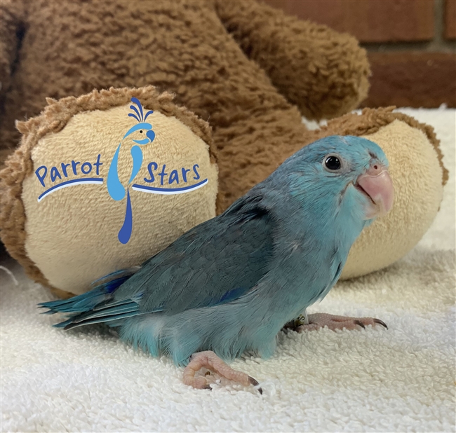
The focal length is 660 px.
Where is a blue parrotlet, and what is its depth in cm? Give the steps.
Position in the image: (247, 265)
Edges: (59, 326), (387, 175)
Apparent span = sqrt((387 - 59)^2 + (326 - 175)^2) = 361 px
Physical span: about 11.5 cm
Depth = focal length * physical span / apparent span = 660 * 11.5 / 361 = 21.0 cm
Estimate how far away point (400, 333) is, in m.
0.232
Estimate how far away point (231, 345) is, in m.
0.215
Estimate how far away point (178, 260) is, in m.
0.218
